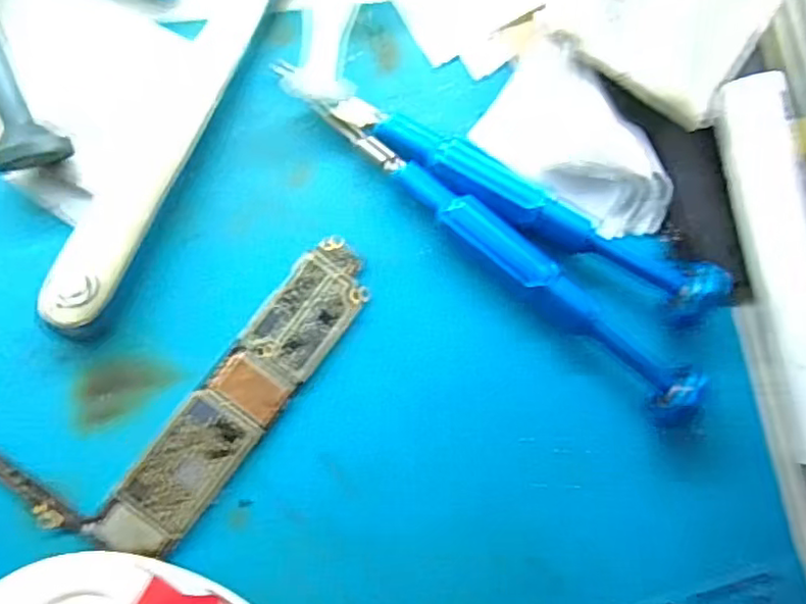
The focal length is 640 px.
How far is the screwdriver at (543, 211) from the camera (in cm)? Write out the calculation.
Edges: (327, 105), (726, 303)
Actual size across the line of sight ~ 11.2 cm
Size in pixels = sqrt((726 - 327)**2 + (303 - 105)**2) = 445 px
Distance from the camera = focal length * actual size / size in pixels = 640 * 11.2 / 445 = 16.1 cm
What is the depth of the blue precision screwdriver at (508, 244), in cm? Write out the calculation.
Edges: (282, 62), (684, 420)
Actual size across the line of sight ~ 13.3 cm
Size in pixels = sqrt((684 - 282)**2 + (420 - 62)**2) = 538 px
Distance from the camera = focal length * actual size / size in pixels = 640 * 13.3 / 538 = 15.8 cm
